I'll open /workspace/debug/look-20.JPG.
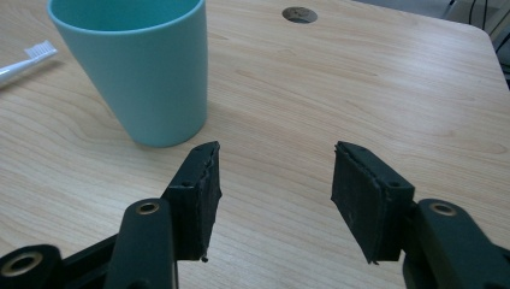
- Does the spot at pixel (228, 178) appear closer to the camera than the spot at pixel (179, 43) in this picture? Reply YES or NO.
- NO
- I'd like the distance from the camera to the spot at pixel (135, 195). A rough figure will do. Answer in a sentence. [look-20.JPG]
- Relative to the camera, the spot at pixel (135, 195) sits at a depth of 7in.
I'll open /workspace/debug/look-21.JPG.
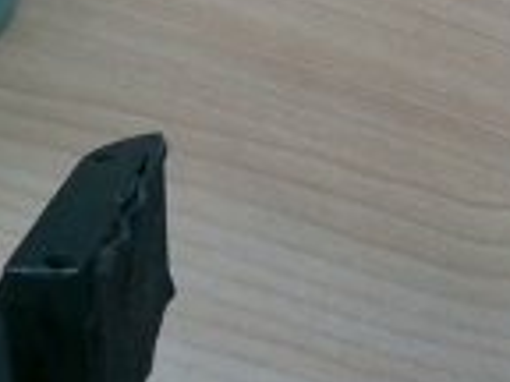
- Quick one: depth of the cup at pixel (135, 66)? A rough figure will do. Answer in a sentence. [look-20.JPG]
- Relative to the camera, the cup at pixel (135, 66) sits at a depth of 6in.
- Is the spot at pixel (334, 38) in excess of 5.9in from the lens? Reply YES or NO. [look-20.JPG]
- YES
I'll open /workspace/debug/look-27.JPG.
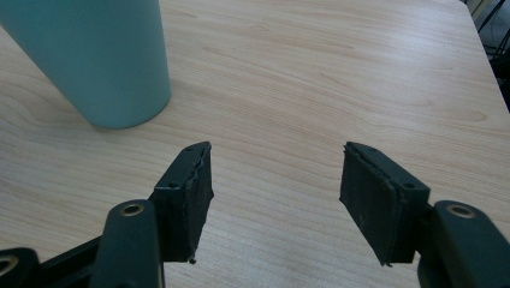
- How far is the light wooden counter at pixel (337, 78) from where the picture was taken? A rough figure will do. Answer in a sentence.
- The camera sees the light wooden counter at pixel (337, 78) at a depth of 9in.
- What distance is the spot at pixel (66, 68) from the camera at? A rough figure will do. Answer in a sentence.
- In camera coordinates, the spot at pixel (66, 68) has a depth of 6in.
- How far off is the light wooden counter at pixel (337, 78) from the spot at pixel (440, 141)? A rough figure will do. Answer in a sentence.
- The light wooden counter at pixel (337, 78) lies at a distance from the spot at pixel (440, 141) of about 4in.
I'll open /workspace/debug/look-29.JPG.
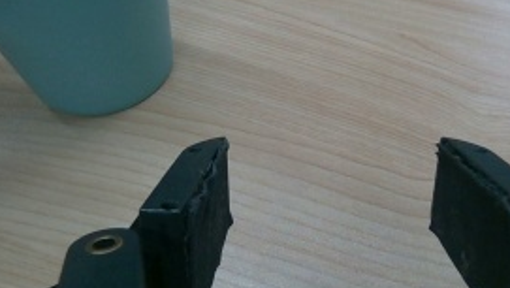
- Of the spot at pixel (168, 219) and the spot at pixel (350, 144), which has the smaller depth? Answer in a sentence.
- When the spot at pixel (168, 219) and the spot at pixel (350, 144) are compared by distance to the camera, the closer is the spot at pixel (168, 219).
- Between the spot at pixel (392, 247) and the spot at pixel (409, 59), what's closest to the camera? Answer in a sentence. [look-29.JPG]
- Between the spot at pixel (392, 247) and the spot at pixel (409, 59), the one closer to the camera is the spot at pixel (392, 247).
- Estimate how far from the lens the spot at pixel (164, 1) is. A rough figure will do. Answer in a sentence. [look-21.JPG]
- From where the picture was taken, the spot at pixel (164, 1) is about 9in away.
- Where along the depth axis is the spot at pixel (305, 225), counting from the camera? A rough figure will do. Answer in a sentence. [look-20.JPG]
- From where the picture was taken, the spot at pixel (305, 225) is about 7in away.
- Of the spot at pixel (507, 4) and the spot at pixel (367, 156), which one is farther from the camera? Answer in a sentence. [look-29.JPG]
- Out of the spot at pixel (367, 156) and the spot at pixel (507, 4), the one further from the camera is the spot at pixel (507, 4).
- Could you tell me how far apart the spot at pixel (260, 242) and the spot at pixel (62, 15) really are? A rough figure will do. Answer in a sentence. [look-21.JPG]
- As the crow flies, the spot at pixel (260, 242) to the spot at pixel (62, 15) is 4in.
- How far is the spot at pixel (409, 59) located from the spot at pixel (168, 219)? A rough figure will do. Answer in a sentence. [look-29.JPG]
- The real-world distance between the spot at pixel (409, 59) and the spot at pixel (168, 219) is approximately 8in.
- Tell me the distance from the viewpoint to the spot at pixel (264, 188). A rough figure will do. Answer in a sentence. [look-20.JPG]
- In camera coordinates, the spot at pixel (264, 188) has a depth of 7in.
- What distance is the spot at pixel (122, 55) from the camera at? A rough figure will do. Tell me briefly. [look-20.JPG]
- The spot at pixel (122, 55) is at a depth of 5in.
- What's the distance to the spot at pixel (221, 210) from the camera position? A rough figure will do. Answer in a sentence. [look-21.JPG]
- Along the camera's viewing axis, the spot at pixel (221, 210) is 7in out.
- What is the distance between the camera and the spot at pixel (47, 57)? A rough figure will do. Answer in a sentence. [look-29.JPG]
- The spot at pixel (47, 57) has a depth from the camera of 7in.
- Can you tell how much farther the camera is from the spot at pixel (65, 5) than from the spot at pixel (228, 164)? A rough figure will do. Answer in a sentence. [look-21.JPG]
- The depth of the spot at pixel (65, 5) minus the depth of the spot at pixel (228, 164) comes out to 1in.
